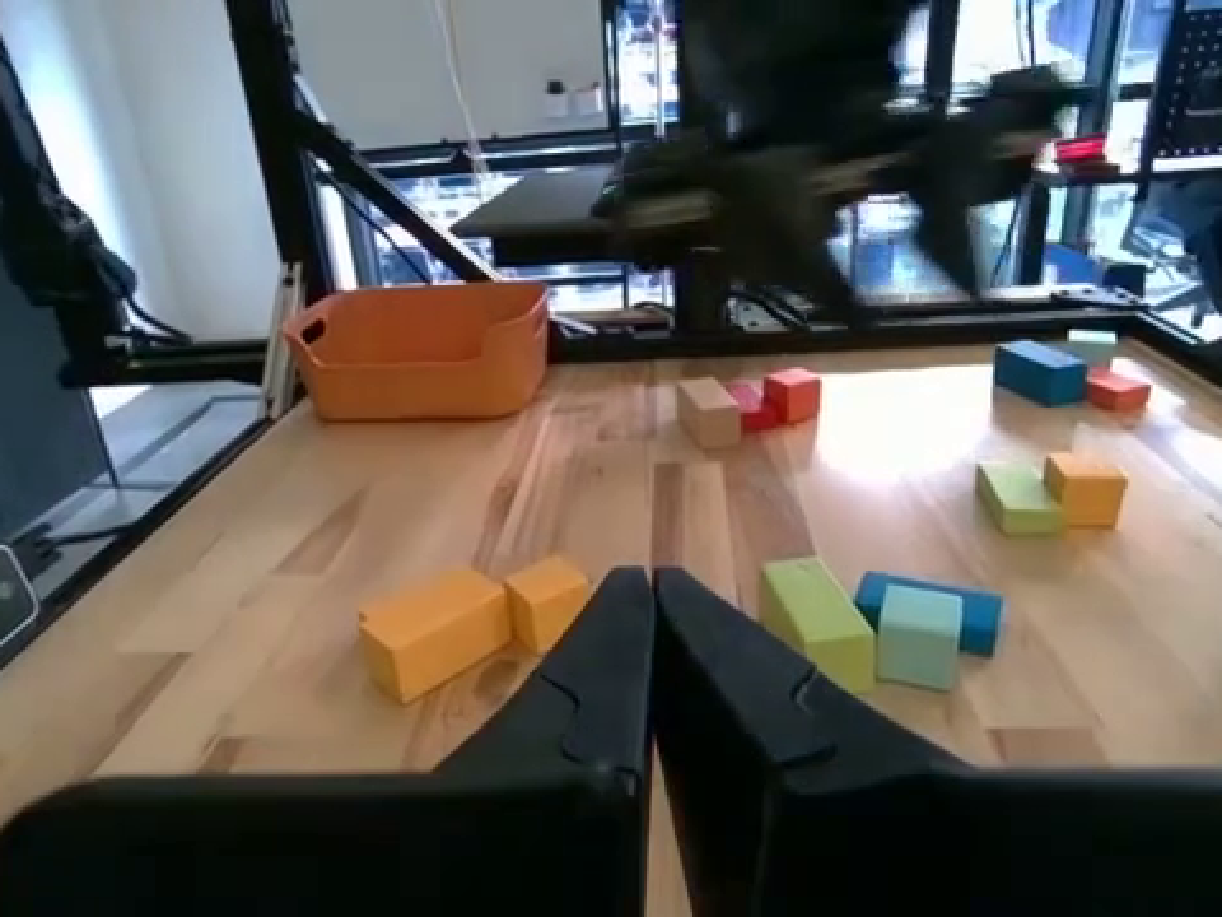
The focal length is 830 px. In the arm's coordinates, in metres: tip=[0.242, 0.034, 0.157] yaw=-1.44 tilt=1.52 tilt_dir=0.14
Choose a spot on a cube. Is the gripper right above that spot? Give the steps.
Cube: at (922, 615)
Going straight down, the gripper lands: below the image
Gap right in the image ≈ 0.118 m
Gap up in the image ≈ 0.188 m
Image right, in the arm's axes = (cos(yaw), sin(yaw)) = (cos(-1.44), sin(-1.44)) = (0.130, -0.991)
Image up, in the arm's axes = (-sin(yaw), cos(yaw)) = (0.991, 0.130)
Move = gap right * image right + gap up * image up = 0.118 * (0.130, -0.991) + 0.188 * (0.991, 0.130) = (0.202, -0.092) m
Goal = tip + move = (0.242, 0.034) + (0.202, -0.092) = (0.444, -0.058) m
Distance to move = sqrt(0.202^2 + (-0.092)^2) = 0.222 m
Lined up (within 0.02 m)? 0.222 >= 0.02, so no
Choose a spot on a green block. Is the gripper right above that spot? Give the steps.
Green block: at (813, 620)
Going straight down, the gripper lands: below the image
Gap right in the image ≈ 0.073 m
Gap up in the image ≈ 0.189 m
Image right, in the arm's axes = (cos(yaw), sin(yaw)) = (cos(-1.44), sin(-1.44)) = (0.130, -0.991)
Image up, in the arm's axes = (-sin(yaw), cos(yaw)) = (0.991, 0.130)
Move = gap right * image right + gap up * image up = 0.073 * (0.130, -0.991) + 0.189 * (0.991, 0.130) = (0.197, -0.048) m
Goal = tip + move = (0.242, 0.034) + (0.197, -0.048) = (0.439, -0.014) m
Distance to move = sqrt(0.197^2 + (-0.048)^2) = 0.203 m
Lined up (within 0.02 m)? 0.203 >= 0.02, so no
